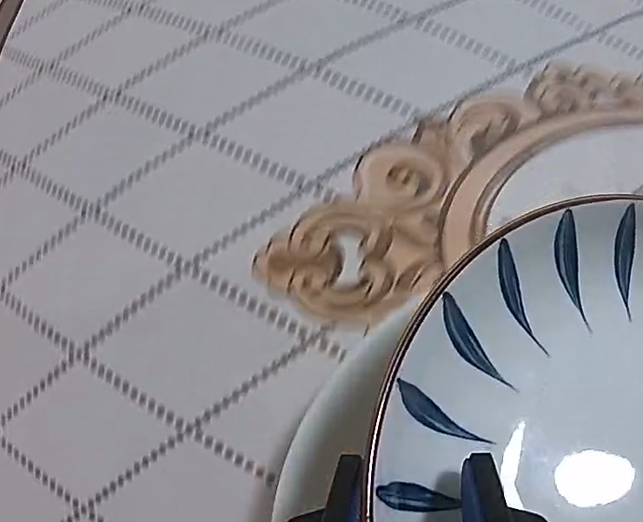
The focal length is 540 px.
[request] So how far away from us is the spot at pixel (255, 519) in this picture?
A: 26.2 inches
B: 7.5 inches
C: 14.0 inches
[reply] B
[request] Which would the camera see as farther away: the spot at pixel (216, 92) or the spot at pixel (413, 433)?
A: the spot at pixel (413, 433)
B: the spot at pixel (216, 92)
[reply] B
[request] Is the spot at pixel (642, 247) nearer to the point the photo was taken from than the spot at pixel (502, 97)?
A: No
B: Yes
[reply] B
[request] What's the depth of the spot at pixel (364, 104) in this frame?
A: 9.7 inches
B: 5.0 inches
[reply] A
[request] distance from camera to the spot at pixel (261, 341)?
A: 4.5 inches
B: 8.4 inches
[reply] B
